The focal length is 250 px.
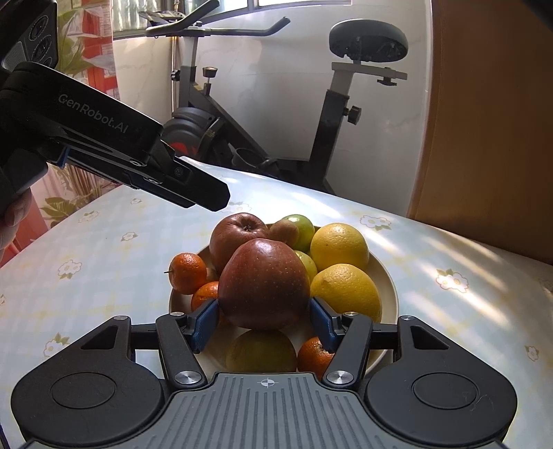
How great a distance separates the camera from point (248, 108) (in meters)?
1.069

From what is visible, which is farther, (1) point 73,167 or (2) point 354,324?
(1) point 73,167

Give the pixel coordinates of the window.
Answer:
(300, 2)

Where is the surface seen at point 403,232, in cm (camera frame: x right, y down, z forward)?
(18.5, -1.2, 31.1)

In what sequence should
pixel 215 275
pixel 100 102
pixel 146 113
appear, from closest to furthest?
pixel 100 102, pixel 215 275, pixel 146 113

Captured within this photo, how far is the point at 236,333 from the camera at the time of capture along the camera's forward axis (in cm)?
20.3

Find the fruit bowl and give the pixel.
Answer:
[386, 278]

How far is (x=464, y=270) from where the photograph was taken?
0.796 ft

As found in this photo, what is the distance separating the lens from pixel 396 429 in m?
0.036

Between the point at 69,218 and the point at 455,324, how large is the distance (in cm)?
61.1

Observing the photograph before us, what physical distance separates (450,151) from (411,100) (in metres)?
0.603

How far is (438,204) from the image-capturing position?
331mm

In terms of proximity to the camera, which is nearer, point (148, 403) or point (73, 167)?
point (148, 403)

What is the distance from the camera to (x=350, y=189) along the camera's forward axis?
1.022m

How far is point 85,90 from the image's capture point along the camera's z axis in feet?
0.211

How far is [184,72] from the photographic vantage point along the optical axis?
785 millimetres

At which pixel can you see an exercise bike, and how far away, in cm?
(331, 103), 61.5 cm

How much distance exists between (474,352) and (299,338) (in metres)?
0.168

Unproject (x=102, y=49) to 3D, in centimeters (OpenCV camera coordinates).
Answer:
(-51.4, -60.7, 51.8)

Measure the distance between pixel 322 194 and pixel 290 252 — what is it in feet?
0.930
